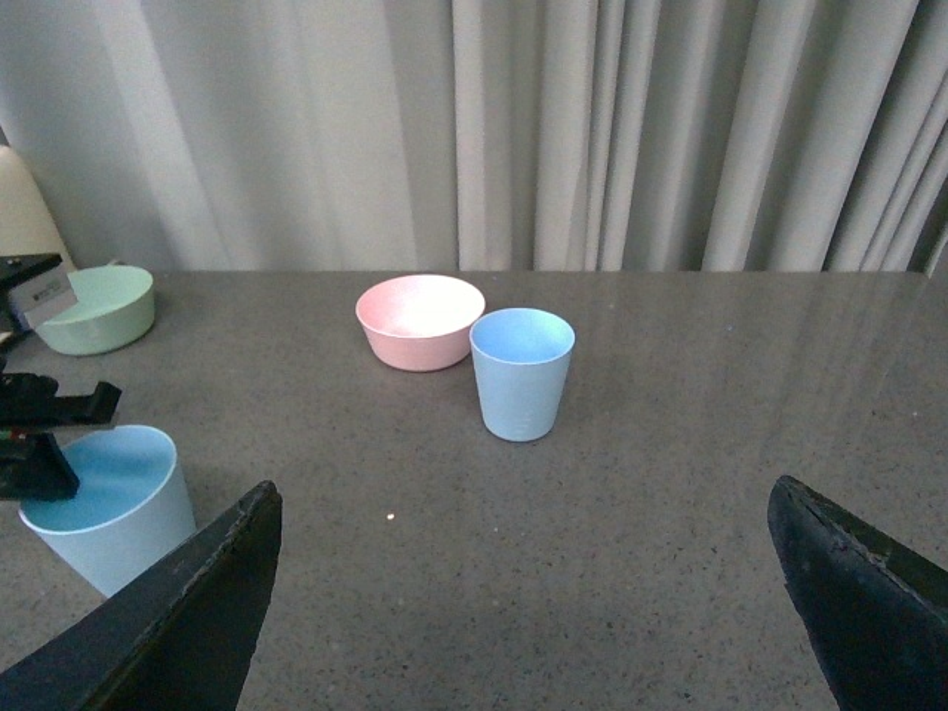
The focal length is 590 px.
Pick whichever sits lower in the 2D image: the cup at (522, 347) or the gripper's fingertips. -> The gripper's fingertips
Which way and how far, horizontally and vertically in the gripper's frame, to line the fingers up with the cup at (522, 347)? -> 1.2 inches right, 6.3 inches down
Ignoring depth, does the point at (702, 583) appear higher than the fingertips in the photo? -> No
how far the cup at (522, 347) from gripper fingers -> About 15.0 inches
